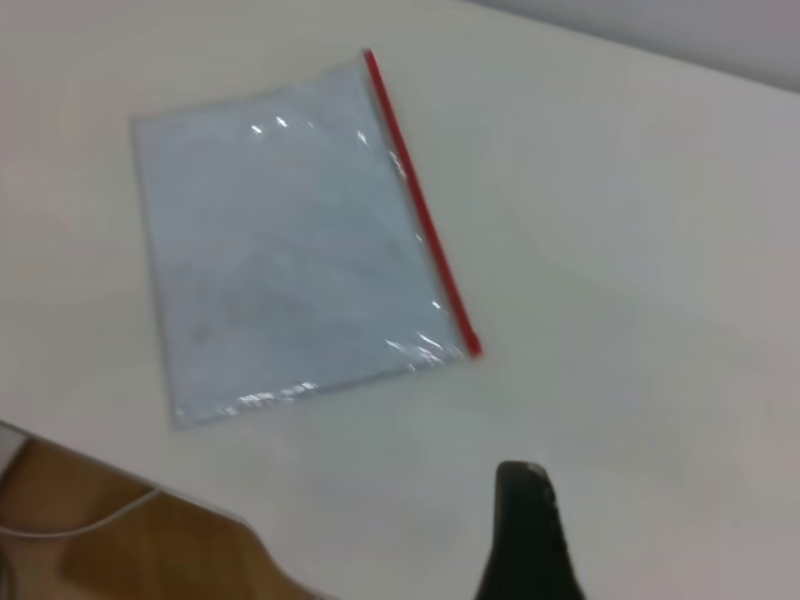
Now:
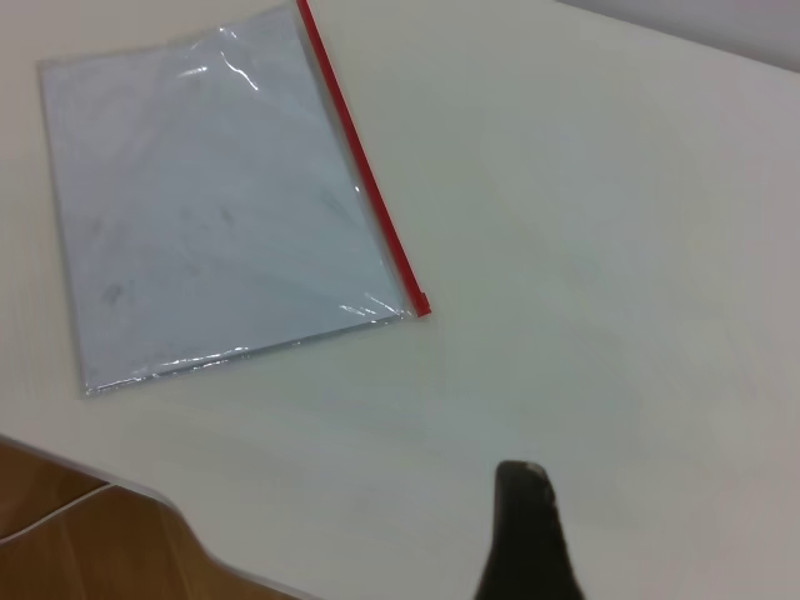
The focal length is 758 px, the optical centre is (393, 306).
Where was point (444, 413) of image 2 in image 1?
[494, 450]
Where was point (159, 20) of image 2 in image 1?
[240, 75]
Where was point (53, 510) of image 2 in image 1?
[131, 506]
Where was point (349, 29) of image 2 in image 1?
[412, 80]
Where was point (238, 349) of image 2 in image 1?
[307, 385]
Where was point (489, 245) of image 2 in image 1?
[539, 291]
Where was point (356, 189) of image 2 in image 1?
[417, 236]
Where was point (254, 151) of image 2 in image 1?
[324, 200]
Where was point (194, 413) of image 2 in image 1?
[271, 444]
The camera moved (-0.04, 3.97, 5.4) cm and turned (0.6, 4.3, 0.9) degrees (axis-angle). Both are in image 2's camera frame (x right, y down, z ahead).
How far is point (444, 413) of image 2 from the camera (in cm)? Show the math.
In image 1: (494, 450)
Lens distortion: small
Corrected for the turn = (494, 450) rotated by (-0.6, -4.3, -0.9) degrees = (439, 456)
Disparity in y = 456 - 413 = 43 px
Pixels from centre = 456 - 306 = 150 px
Depth = (focal length * move down - pixels from centre * move ahead) / disparity = (758 * 3.97 - 150 * 5.4) / 43 = (3009.26 - 810) / 43 = 2199.26 / 43 = 51.1 cm
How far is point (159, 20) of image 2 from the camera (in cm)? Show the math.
In image 1: (240, 75)
Lens distortion: small
Corrected for the turn = (240, 75) rotated by (-0.6, -4.3, -0.9) degrees = (177, 82)
Disparity in y = 82 - 20 = 62 px
Pixels from centre = 82 - 306 = -224 px
Depth = (focal length * move down - pixels from centre * move ahead) / disparity = (758 * 3.97 - (-224) * 5.4) / 62 = (3009.26 - (-1209.6)) / 62 = 4218.86 / 62 = 68.0 cm
